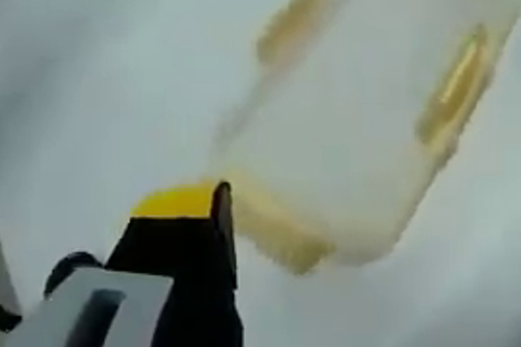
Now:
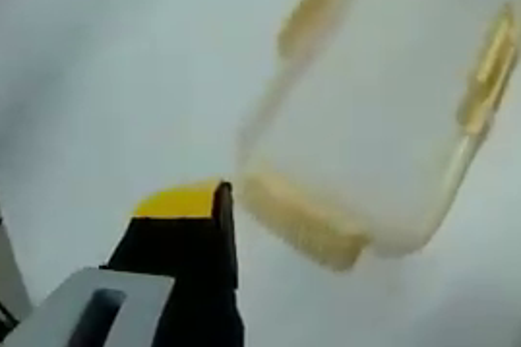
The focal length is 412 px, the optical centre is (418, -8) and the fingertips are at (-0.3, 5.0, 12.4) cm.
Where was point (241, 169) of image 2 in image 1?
[214, 171]
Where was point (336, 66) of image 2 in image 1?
[312, 76]
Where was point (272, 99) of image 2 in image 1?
[249, 104]
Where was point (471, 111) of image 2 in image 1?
[434, 130]
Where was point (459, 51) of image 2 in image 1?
[432, 69]
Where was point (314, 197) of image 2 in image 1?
[282, 204]
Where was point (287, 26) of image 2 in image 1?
[267, 34]
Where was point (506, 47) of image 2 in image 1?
[474, 68]
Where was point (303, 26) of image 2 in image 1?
[283, 34]
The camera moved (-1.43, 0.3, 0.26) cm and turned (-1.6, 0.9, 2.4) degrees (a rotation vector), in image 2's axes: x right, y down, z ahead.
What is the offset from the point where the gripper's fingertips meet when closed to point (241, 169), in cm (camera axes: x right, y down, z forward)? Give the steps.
In image 1: (214, 171)
Lens distortion: too large to triangulate
Estimated depth ≈ 17.8 cm
Right of the camera ≈ -8.9 cm
Down from the camera ≈ 8.8 cm
From the fingertips = (right, down, depth) - fingertips = (-8.9, 8.8, 17.8) - (-0.3, 5.0, 12.4) = (-8.6, 3.8, 5.4) cm
Between the fingers? no
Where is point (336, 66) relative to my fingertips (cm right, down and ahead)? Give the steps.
In image 1: (312, 76)
Lens distortion: small
With the camera's turn undone = (312, 76) rotated by (1.6, -0.9, -2.4) degrees = (309, 69)
Disparity in x = 309 - 336 = -27 px
Pixels from centre = 309 - 418 = -109 px
Depth = (focal length * move right - pixels from centre * move ahead) / disparity = (412 * (-1.43) - (-109) * 0.26) / (-27) = (-589.16 - (-28.34)) / (-27) = -560.82 / (-27) = 20.8 cm
Right of the camera ≈ -4.3 cm
Down from the camera ≈ 3.9 cm
From the fingertips = (right, down, depth) - fingertips = (-4.3, 3.9, 20.8) - (-0.3, 5.0, 12.4) = (-4.0, -1.1, 8.4) cm
Between the fingers? no
